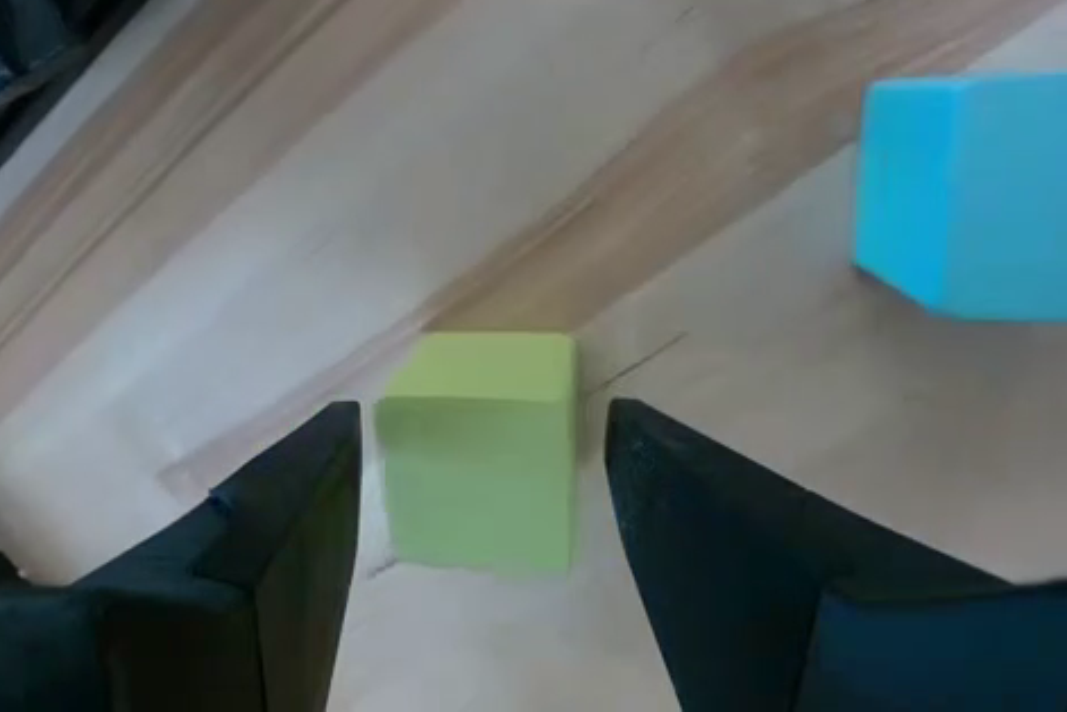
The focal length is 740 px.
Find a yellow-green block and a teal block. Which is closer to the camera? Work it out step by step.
Yellow-green block: at (479, 452), depth ≈ 11.1 cm
Teal block: at (1000, 193), depth ≈ 8.5 cm
Comparison: 8.5 < 11.1
Closer: teal block
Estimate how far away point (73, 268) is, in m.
0.148
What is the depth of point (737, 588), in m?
0.071
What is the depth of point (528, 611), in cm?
14.8
